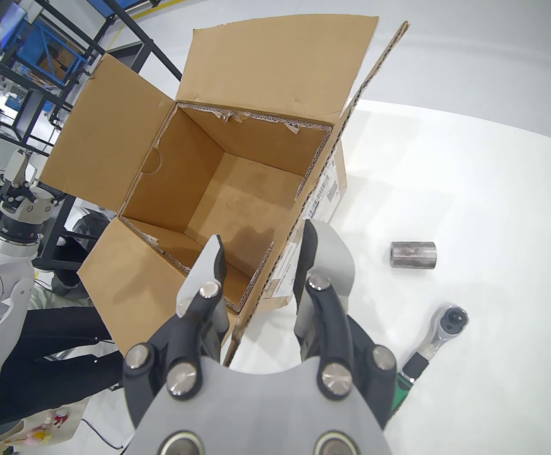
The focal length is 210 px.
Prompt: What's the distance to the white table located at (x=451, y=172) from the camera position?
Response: I'd say 30 cm.

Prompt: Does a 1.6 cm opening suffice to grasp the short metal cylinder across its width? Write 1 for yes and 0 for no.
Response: 0

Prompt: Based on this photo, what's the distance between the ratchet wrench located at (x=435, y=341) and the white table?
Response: Close to 24 cm.

